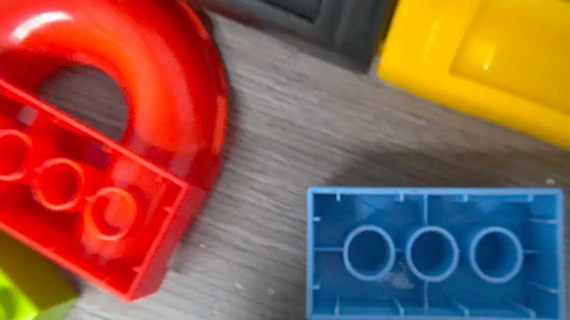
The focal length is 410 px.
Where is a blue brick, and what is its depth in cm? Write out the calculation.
Position in the image: (416, 256)
Endpoints: (308, 255), (563, 257)
Size in the image = √((563 - 308)² + (257 - 255)²) = 255 px
Real size ≈ 6.3 cm
Depth = focal length · real size / size in the image = 410 · 6.3 / 255 = 10.1 cm
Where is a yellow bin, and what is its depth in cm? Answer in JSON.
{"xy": [472, 66], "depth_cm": 9.0}
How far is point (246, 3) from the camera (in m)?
0.096
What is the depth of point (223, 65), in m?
0.129
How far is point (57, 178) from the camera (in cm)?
11.0
